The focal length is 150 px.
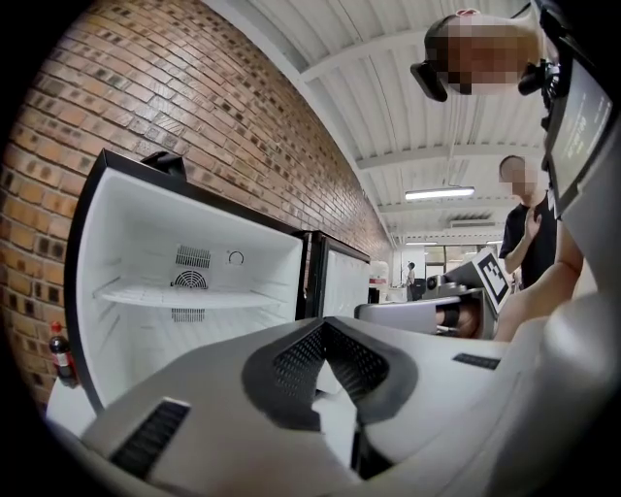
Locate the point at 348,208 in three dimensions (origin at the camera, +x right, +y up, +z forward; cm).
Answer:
(29.7, 42.3, 162.5)

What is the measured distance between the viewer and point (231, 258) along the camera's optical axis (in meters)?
0.408

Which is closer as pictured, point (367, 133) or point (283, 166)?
point (283, 166)

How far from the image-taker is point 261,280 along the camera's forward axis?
1.279 ft

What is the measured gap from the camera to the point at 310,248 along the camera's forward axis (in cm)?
34.4

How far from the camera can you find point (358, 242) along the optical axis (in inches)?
73.89

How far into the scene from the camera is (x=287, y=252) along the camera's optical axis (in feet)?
1.156

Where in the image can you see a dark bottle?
(60, 355)

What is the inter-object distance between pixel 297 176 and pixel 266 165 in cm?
25.2

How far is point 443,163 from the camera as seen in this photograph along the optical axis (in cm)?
180.6

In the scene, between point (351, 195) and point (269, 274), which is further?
point (351, 195)

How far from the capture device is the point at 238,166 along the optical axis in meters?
0.559

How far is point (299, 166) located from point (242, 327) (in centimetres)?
96.4

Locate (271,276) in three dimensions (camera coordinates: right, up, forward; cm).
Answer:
(-13.5, -8.1, 36.9)

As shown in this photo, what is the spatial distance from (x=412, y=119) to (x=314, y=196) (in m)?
1.756

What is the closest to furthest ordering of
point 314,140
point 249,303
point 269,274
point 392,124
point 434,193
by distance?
1. point 249,303
2. point 269,274
3. point 314,140
4. point 392,124
5. point 434,193

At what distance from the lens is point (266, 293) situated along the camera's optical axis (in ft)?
1.214

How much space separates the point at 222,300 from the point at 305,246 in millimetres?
226
